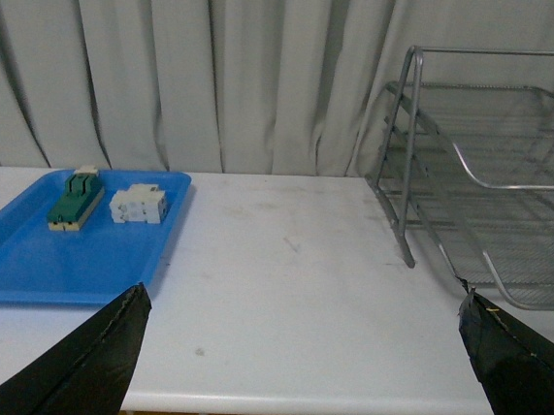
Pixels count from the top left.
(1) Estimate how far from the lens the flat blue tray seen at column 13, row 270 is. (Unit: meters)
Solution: 0.496 metres.
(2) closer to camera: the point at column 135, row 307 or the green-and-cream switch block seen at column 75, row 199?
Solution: The point at column 135, row 307.
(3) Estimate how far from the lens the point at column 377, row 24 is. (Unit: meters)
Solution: 0.612 metres.
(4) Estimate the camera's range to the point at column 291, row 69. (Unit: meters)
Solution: 0.642 metres.
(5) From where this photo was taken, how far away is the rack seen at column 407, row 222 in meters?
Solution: 0.616 metres.
